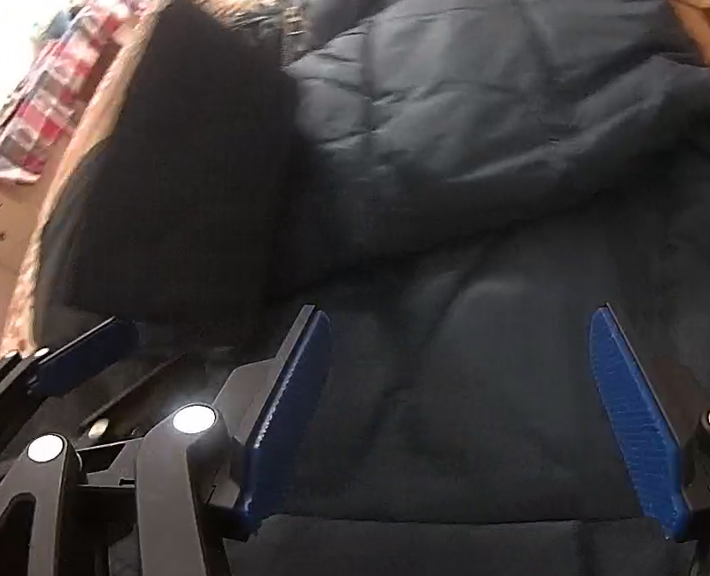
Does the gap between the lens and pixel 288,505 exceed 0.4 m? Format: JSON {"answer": false}
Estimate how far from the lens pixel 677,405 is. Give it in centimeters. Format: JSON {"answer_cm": 7.4}
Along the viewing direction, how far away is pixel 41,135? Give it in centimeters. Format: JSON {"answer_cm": 141.1}
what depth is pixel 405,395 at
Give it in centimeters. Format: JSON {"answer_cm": 18.2}
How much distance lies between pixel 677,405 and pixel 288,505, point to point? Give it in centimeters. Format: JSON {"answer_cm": 15.0}
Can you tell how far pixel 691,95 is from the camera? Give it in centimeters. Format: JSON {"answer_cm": 15.5}
